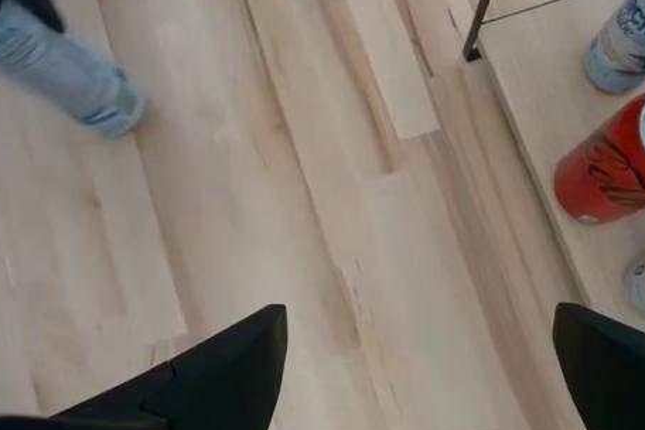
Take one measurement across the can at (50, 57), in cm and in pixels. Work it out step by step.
Physical size ≈ 4.7 cm
Endpoints: (32, 91), (64, 34)
Size in the image = √((64 - 32)² + (91 - 34)²) = 65 px
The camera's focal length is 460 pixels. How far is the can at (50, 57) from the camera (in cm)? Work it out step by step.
Distance = focal length · physical size / size in the image = 460 · 4.7 / 65 = 33.3 cm
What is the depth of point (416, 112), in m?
0.433
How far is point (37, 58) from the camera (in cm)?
30.3
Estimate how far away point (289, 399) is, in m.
0.391
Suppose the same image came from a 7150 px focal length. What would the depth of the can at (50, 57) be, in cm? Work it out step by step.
Distance = focal length · physical size / size in the image = 7150 · 4.7 / 65 = 517.0 cm
